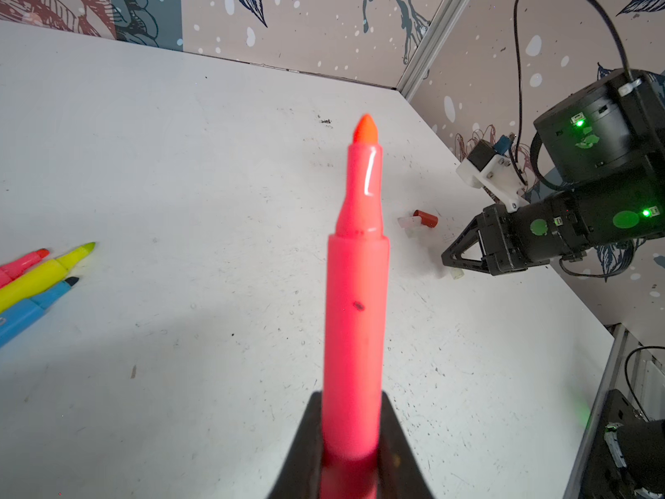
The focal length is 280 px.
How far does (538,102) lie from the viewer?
55.6 cm

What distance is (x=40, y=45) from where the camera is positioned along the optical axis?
1.093ft

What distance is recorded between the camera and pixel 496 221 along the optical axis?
28.2 centimetres

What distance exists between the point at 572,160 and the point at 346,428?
0.274 meters

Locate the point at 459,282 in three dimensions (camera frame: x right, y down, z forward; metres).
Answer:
(0.186, 0.044, 0.403)

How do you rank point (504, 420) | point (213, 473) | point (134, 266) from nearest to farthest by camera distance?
point (213, 473), point (134, 266), point (504, 420)

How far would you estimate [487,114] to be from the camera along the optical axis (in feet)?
2.103

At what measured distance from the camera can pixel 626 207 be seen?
0.697 ft

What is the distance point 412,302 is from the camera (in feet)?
1.131

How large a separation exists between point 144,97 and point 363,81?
0.527 meters

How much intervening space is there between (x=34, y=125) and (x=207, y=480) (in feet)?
1.085

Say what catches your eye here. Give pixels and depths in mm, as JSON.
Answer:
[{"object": "slim pink plastic marker", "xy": [355, 281], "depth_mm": 59}]

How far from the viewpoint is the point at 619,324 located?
1.760 feet

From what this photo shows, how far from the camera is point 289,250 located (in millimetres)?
314

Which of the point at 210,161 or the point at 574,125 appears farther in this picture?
the point at 210,161

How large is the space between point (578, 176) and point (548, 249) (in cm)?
6.9

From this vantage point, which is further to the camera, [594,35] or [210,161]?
[594,35]

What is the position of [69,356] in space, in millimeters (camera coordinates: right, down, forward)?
(-173, 66, 197)
